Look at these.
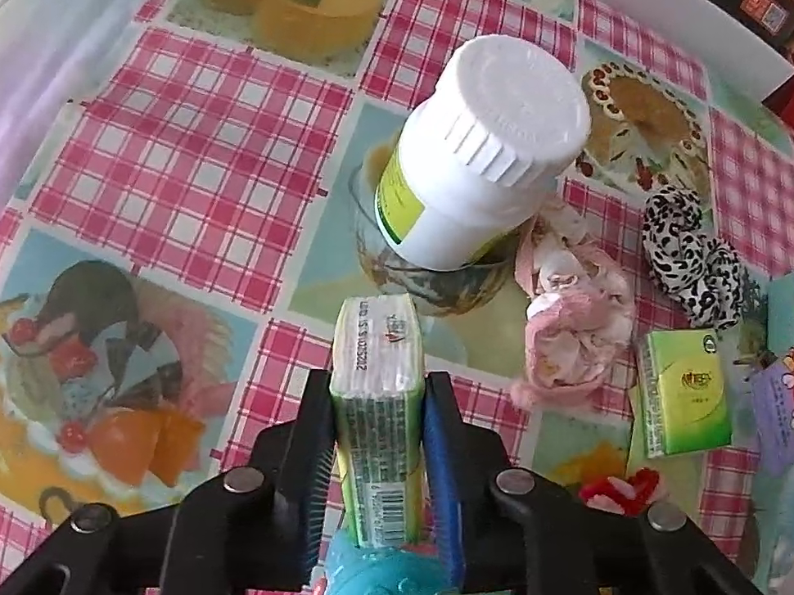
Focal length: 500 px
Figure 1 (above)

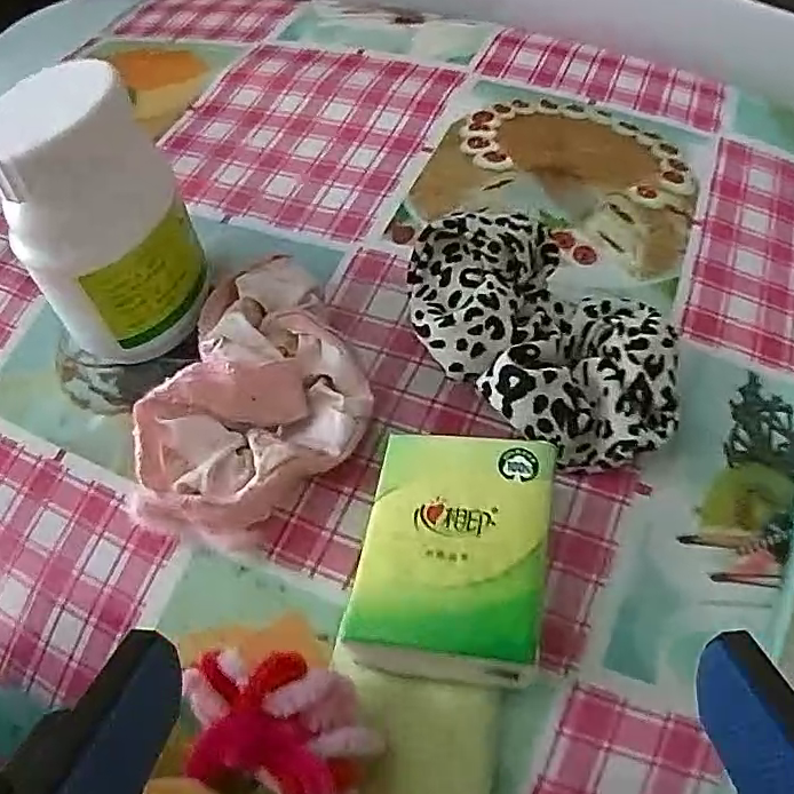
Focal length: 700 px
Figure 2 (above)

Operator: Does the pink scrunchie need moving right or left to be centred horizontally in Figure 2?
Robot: right
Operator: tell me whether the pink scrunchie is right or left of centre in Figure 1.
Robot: right
